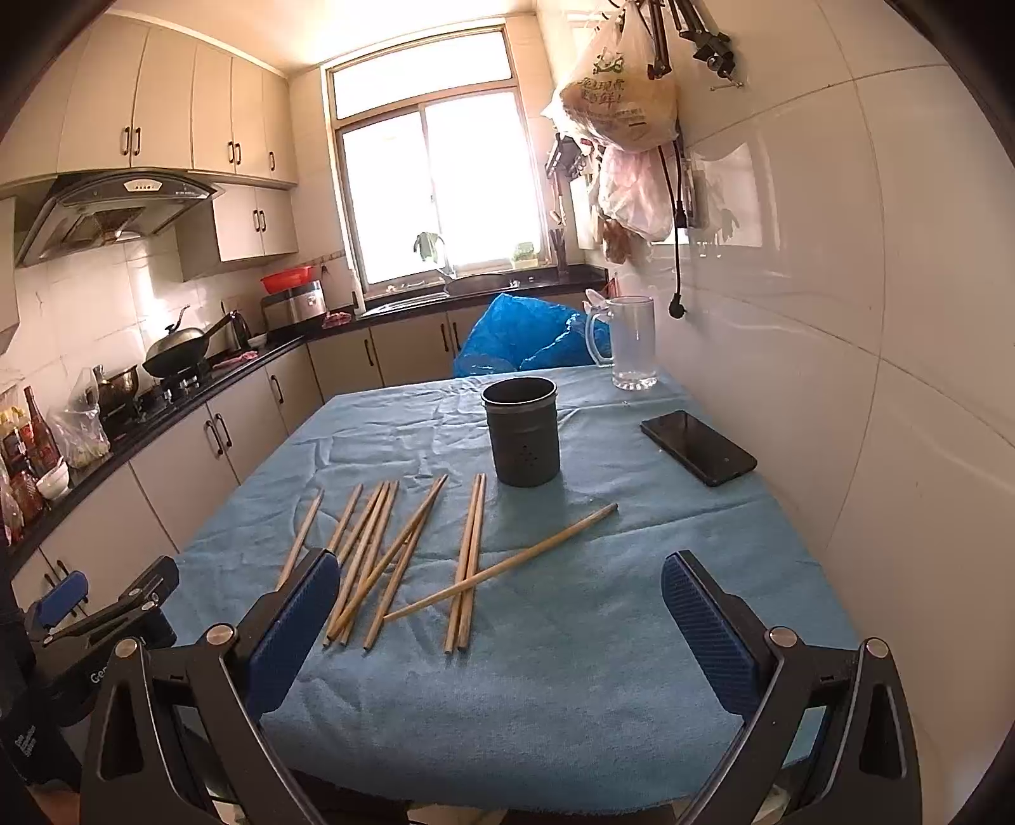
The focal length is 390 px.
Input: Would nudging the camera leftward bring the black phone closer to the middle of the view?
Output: No.
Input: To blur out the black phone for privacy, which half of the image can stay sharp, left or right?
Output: Left.
